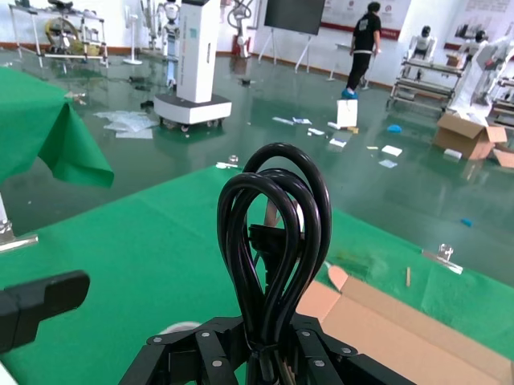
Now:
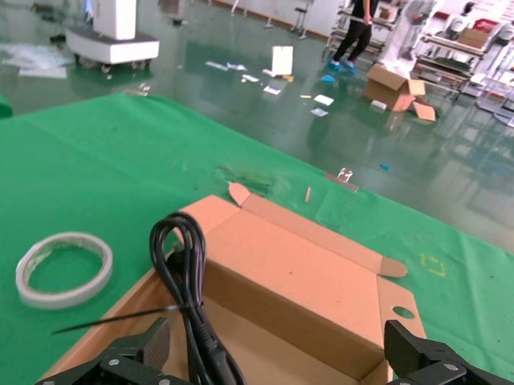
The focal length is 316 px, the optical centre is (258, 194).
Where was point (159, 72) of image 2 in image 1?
[230, 129]
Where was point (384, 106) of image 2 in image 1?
[459, 155]
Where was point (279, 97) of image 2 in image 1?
[346, 149]
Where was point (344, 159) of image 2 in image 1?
[416, 210]
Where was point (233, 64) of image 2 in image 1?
[298, 118]
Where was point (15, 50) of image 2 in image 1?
[114, 117]
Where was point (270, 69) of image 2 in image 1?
[335, 122]
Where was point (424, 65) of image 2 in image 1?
[501, 109]
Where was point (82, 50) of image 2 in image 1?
[166, 114]
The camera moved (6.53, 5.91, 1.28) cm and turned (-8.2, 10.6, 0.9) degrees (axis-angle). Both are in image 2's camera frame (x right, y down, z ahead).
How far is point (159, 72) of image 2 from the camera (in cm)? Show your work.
In image 1: (230, 129)
Lens distortion: small
With the camera's turn undone = (230, 129) rotated by (8.2, -10.6, -0.9) degrees = (165, 78)
Disparity in x = 165 - 159 = 6 px, too small to triangulate
Depth ≈ 313.6 cm
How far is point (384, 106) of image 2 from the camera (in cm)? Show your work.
In image 1: (459, 155)
Lens distortion: small
With the camera's turn undone = (459, 155) rotated by (8.2, -10.6, -0.9) degrees = (388, 111)
Disparity in y = 111 - 106 = 5 px, too small to triangulate
Depth ≈ 388.2 cm
